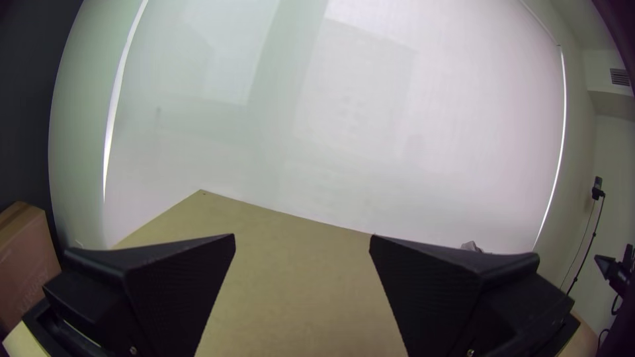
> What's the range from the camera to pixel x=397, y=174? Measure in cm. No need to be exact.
It's 57 cm away.
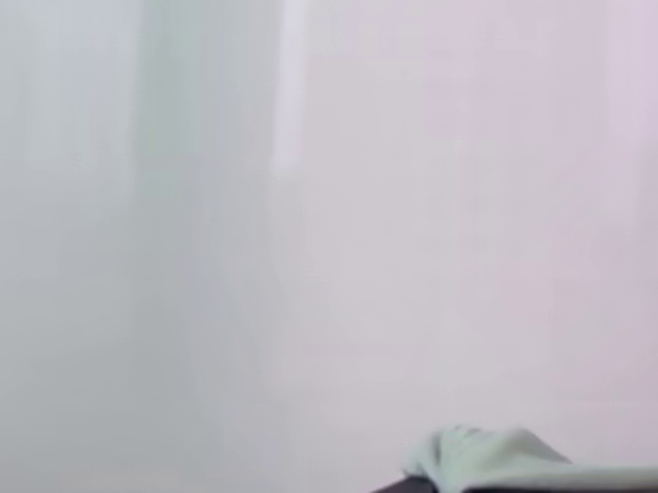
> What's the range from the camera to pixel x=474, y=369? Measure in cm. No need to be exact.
It's 59 cm away.
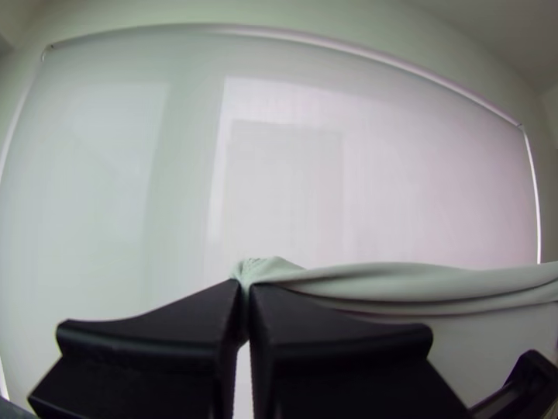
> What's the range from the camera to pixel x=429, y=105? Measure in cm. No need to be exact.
It's 62 cm away.
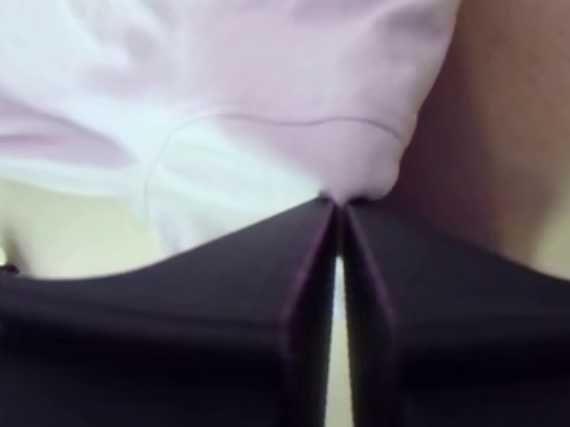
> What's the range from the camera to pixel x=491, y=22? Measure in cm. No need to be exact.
It's 15 cm away.
